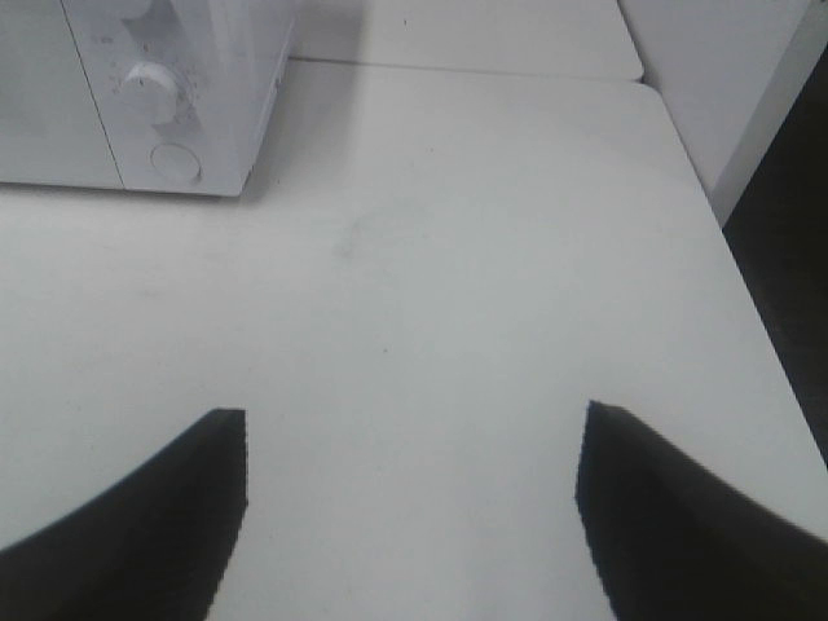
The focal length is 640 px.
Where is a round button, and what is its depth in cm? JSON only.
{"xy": [176, 162], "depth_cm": 49.8}
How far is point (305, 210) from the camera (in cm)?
54.1
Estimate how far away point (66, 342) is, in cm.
43.6
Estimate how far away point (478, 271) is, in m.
0.505
